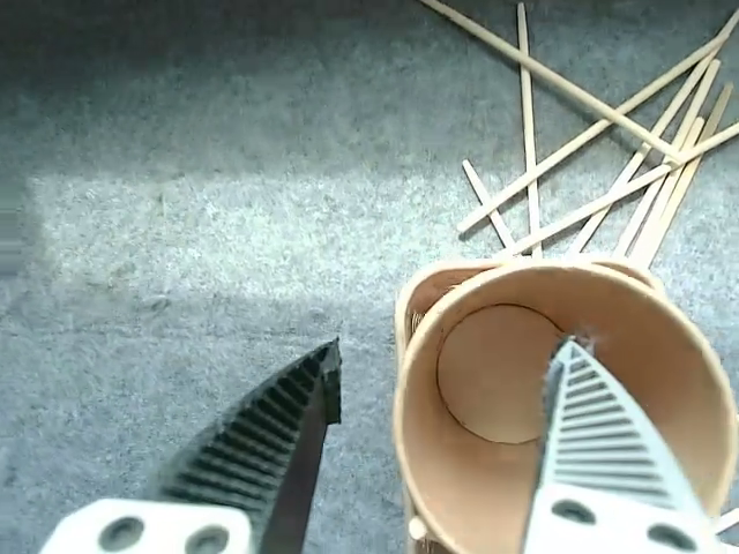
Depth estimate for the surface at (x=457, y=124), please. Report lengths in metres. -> 0.320
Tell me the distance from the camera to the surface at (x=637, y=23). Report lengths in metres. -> 0.316
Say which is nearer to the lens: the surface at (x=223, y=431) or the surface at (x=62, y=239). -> surface at (x=223, y=431)
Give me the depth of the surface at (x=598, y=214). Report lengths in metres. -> 0.299
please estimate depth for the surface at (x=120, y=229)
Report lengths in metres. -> 0.337
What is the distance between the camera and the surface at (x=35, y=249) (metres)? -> 0.343
